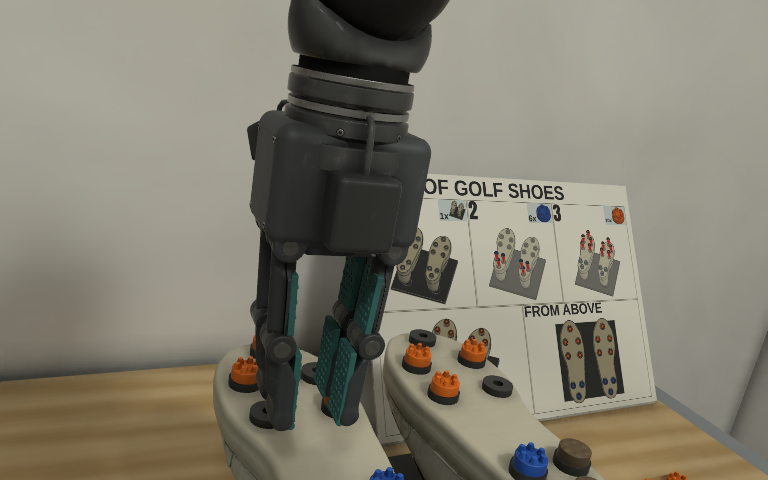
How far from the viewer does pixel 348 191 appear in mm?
285

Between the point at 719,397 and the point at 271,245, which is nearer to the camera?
the point at 271,245

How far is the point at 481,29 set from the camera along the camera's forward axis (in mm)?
796

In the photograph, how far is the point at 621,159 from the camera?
3.197 ft

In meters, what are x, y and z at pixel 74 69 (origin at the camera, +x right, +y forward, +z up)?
(-0.304, 0.620, 0.168)

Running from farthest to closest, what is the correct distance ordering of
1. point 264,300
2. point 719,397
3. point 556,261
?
point 719,397
point 556,261
point 264,300

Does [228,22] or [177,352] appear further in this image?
[177,352]

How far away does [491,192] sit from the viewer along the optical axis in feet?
2.600

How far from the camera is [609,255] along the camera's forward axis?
33.99 inches

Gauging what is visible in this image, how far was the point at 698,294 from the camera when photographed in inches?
46.17

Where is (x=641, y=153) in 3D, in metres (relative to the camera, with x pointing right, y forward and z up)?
(0.404, 0.988, 0.136)

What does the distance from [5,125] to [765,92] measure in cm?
111.7

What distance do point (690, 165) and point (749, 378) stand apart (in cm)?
58.5

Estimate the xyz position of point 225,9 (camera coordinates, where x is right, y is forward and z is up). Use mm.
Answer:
(-166, 660, 242)

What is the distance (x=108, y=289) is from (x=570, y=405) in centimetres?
56.7

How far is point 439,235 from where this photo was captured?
746 millimetres

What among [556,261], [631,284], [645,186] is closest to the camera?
[556,261]

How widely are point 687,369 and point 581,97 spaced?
650 millimetres

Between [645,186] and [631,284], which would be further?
[645,186]

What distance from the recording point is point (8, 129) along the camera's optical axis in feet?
2.011

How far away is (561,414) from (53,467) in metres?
0.557

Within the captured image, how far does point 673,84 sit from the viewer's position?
968 millimetres

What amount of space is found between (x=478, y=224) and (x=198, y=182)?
334mm
